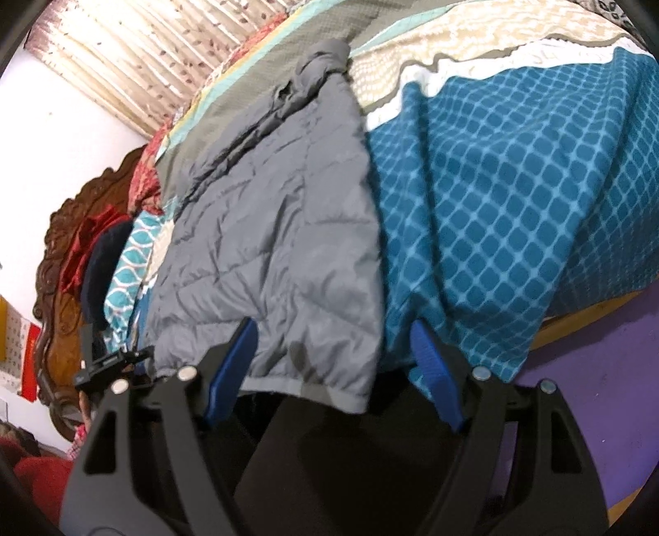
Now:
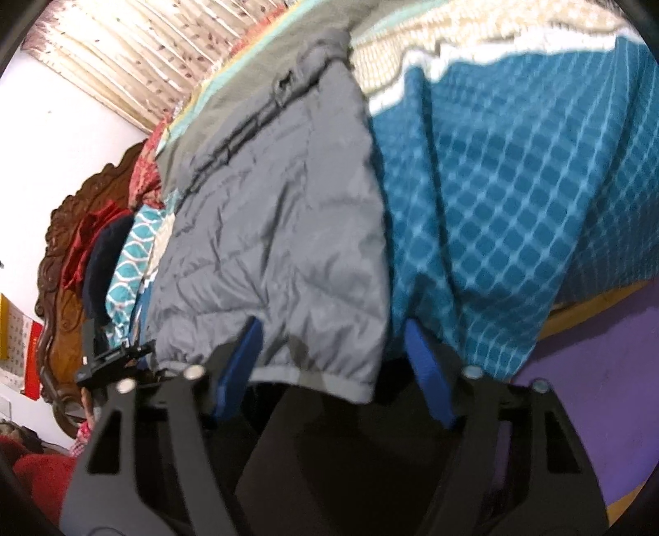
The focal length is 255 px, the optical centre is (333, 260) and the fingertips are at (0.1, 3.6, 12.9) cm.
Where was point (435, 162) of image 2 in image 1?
[430, 182]
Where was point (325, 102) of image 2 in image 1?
[324, 114]
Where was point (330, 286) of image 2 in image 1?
[326, 303]
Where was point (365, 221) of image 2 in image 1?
[361, 242]
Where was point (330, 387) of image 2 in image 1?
[327, 397]
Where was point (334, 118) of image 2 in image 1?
[332, 132]
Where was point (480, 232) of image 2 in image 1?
[472, 251]
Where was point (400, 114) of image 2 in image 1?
[396, 131]
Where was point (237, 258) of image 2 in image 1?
[237, 271]
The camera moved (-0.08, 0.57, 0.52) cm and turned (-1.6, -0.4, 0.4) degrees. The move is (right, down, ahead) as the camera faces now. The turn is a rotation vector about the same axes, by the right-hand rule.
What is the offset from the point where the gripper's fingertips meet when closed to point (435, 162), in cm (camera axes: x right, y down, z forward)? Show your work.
In image 1: (430, 182)
Lens distortion: too large to triangulate
Depth by eye ≈ 13.4 cm
Right of the camera ≈ 6.0 cm
Down from the camera ≈ -5.8 cm
From the fingertips = (right, down, depth) - fingertips = (6.0, -5.8, 13.4) - (0.1, 3.6, 12.9) = (5.9, -9.4, 0.5) cm
Between the fingers? no
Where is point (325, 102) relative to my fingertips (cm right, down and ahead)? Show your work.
In image 1: (324, 114)
Lens distortion: too large to triangulate
Depth by eye ≈ 24.5 cm
Right of the camera ≈ -0.9 cm
Down from the camera ≈ -17.7 cm
From the fingertips = (right, down, depth) - fingertips = (-0.9, -17.7, 24.5) - (0.1, 3.6, 12.9) = (-1.0, -21.3, 11.6) cm
Between the fingers? no
